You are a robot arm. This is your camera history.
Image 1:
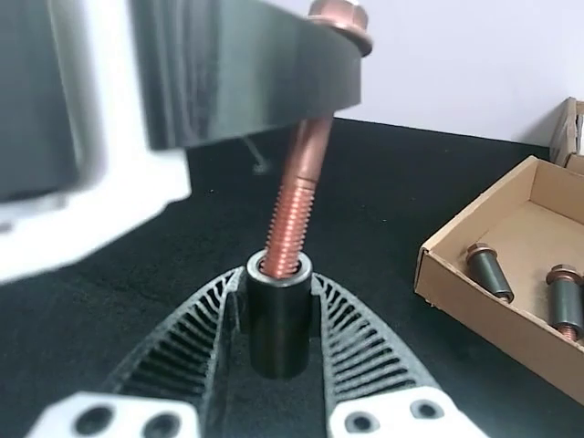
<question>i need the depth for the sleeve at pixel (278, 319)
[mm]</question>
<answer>approx. 118 mm</answer>
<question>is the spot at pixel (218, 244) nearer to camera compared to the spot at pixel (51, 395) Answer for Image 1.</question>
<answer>no</answer>
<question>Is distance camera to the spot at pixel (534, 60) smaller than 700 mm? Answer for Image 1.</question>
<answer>yes</answer>
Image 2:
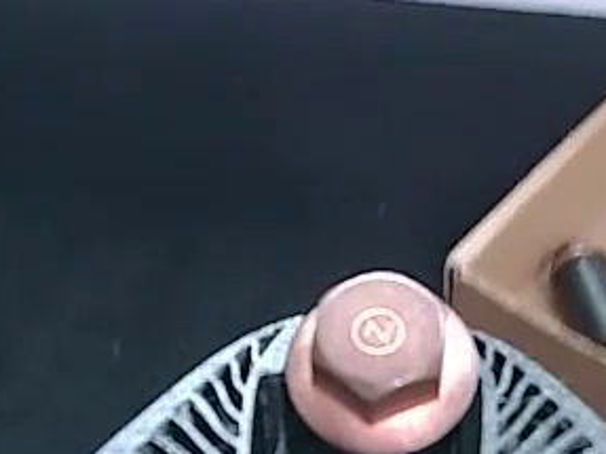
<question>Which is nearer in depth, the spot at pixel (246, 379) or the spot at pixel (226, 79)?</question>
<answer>the spot at pixel (246, 379)</answer>
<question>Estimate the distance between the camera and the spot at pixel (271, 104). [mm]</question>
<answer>approx. 430 mm</answer>
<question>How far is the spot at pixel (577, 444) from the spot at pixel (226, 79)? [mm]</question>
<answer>approx. 361 mm</answer>
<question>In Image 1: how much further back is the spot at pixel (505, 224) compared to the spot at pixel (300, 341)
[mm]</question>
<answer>approx. 204 mm</answer>
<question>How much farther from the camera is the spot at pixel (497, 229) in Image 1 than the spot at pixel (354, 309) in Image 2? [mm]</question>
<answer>207 mm</answer>
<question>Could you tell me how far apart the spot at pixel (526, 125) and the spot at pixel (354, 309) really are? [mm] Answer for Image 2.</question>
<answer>approx. 302 mm</answer>
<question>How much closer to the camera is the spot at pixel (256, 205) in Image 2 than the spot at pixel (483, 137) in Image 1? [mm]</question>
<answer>63 mm</answer>
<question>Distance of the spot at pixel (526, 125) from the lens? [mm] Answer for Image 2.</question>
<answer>approx. 402 mm</answer>
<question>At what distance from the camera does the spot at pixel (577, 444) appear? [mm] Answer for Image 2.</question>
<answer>approx. 104 mm</answer>
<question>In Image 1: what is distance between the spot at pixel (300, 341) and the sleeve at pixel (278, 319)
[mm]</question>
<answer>approx. 12 mm</answer>
